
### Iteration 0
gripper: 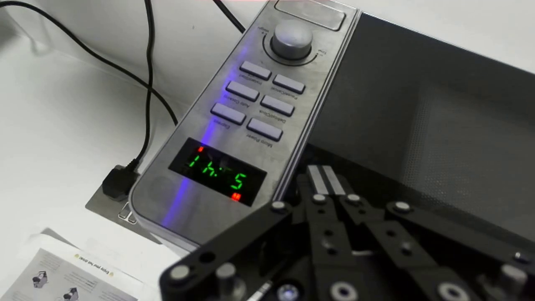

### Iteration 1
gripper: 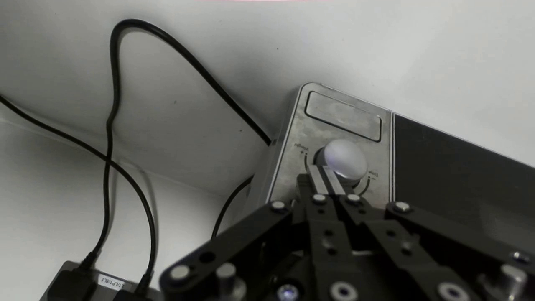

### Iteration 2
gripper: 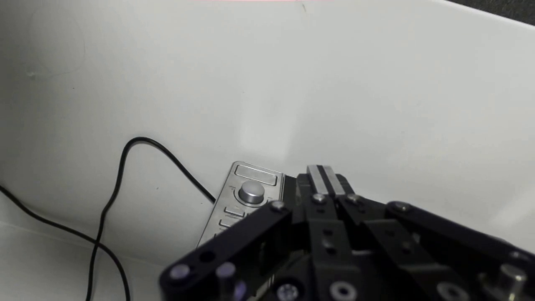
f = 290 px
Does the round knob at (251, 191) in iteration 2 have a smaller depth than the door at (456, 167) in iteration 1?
no
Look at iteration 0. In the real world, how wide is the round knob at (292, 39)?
3.0cm
